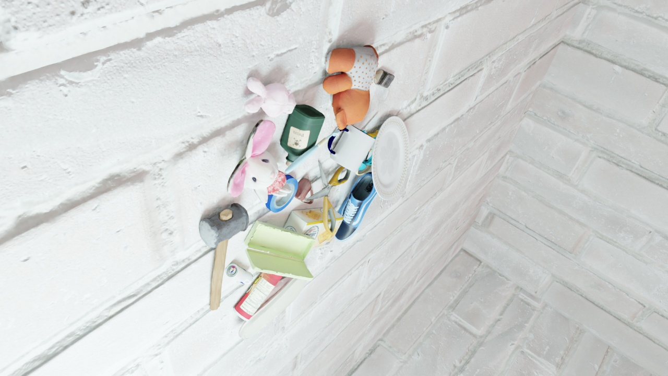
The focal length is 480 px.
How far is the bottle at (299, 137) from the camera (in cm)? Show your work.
Edge pixels: (310, 105), (289, 162)
Actual span across the view ≈ 12.8 cm
Span in pixels = sqrt((310 - 289)^2 + (162 - 105)^2) = 61 px
Depth = focal length * actual span / span in pixels = 480 * 12.8 / 61 = 100.7 cm
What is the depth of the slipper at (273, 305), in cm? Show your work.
Edge pixels: (241, 338), (302, 280)
Actual span across the view ≈ 24.3 cm
Span in pixels = sqrt((302 - 241)^2 + (338 - 280)^2) = 84 px
Depth = focal length * actual span / span in pixels = 480 * 24.3 / 84 = 138.9 cm
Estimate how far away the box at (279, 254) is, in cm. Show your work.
Edge pixels: (244, 241), (308, 253)
Actual span across the view ≈ 15.6 cm
Span in pixels = sqrt((308 - 244)^2 + (253 - 241)^2) = 65 px
Depth = focal length * actual span / span in pixels = 480 * 15.6 / 65 = 115.2 cm
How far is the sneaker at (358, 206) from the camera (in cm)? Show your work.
Edge pixels: (372, 175), (337, 239)
Actual span across the view ≈ 21.2 cm
Span in pixels = sqrt((372 - 337)^2 + (239 - 175)^2) = 73 px
Depth = focal length * actual span / span in pixels = 480 * 21.2 / 73 = 139.4 cm
